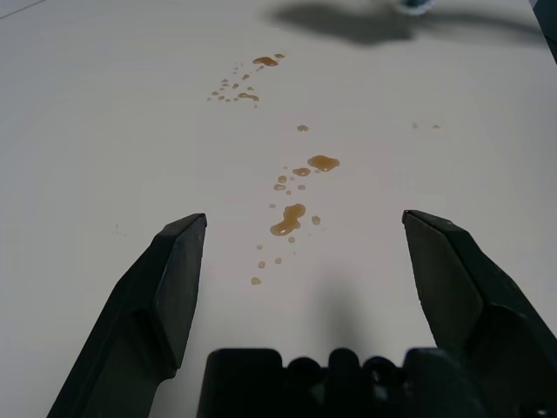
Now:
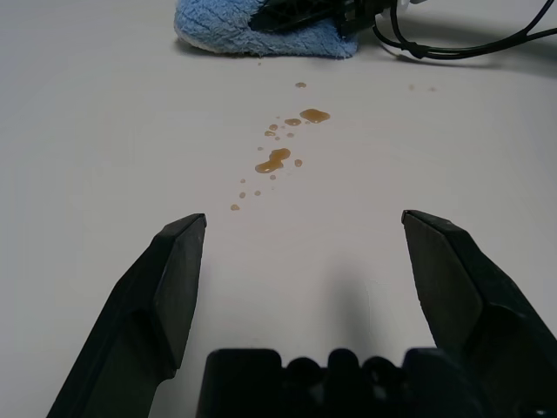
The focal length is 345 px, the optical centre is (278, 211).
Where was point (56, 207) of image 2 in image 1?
[46, 284]
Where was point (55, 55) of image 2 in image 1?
[33, 110]
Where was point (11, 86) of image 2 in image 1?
out of view
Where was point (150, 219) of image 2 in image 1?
hidden
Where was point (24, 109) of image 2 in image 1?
[3, 173]
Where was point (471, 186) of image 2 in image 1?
[487, 219]
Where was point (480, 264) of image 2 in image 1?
on the gripper
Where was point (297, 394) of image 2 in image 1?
on the gripper
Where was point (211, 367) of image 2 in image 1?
on the gripper
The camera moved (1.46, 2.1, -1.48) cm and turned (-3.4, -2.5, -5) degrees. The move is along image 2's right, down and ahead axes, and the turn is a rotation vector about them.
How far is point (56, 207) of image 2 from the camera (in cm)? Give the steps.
Same point in image 1: (46, 284)
Lens distortion: small
Corrected for the turn = (46, 284) rotated by (3.4, 2.5, 5) degrees = (65, 242)
Shift in y = 242 − 207 = 35 px
Pixels from centre = 242 − 211 = 31 px
Depth = (focal length × move down − pixels from centre × move ahead) / shift = (345 × 2.1 − 31 × (-1.48)) / 35 = (724.5 − (-45.88)) / 35 = 770.38 / 35 = 22.0 cm
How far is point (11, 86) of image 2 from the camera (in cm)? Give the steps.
Same point in image 1: out of view, so can't triangulate
Estimated depth ≈ 28.8 cm
